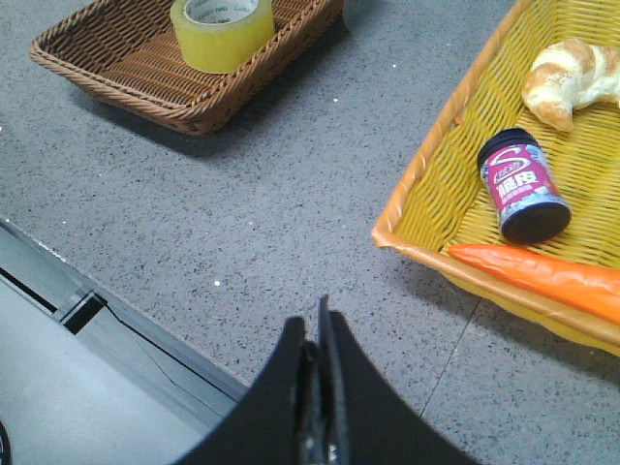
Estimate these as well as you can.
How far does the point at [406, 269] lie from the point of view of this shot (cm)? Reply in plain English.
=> Seen from the camera, the point at [406, 269] lies at a depth of 36.7 centimeters.
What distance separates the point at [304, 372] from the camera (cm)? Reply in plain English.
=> The point at [304, 372] sits 8.9 centimeters from the camera.
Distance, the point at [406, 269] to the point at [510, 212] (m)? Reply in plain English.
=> Going straight from the point at [406, 269] to the point at [510, 212] covers 0.085 meters.
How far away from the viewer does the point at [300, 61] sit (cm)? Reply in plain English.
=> Looking through the camera, the point at [300, 61] is about 55.1 centimeters away.
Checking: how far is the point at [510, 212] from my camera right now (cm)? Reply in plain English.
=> The z-distance from the camera to the point at [510, 212] is 33.6 centimeters.
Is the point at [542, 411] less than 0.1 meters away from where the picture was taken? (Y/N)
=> N
